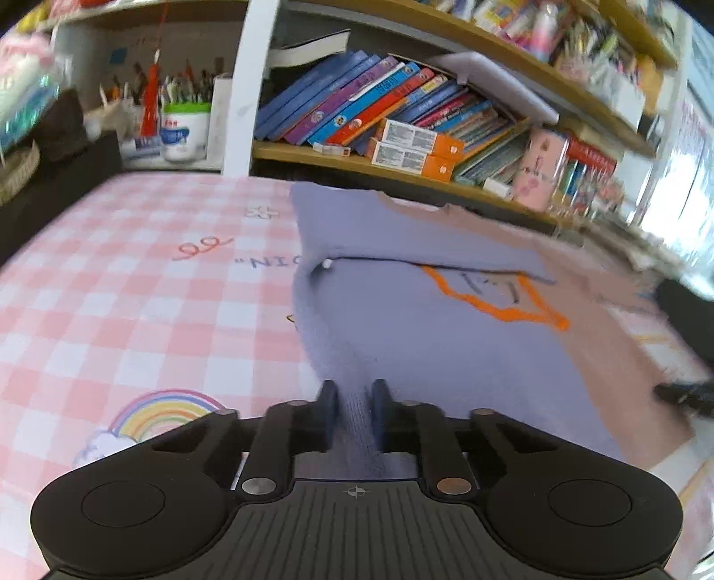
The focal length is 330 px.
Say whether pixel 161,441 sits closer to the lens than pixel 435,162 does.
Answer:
yes
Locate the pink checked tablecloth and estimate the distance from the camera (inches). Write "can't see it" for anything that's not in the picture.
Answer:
134,290, 8 inches
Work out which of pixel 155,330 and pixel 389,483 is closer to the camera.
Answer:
pixel 389,483
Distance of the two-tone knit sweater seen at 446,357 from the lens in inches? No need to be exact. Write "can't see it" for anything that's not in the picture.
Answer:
~8 inches
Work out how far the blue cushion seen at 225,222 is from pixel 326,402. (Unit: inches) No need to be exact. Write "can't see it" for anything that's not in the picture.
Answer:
can't see it
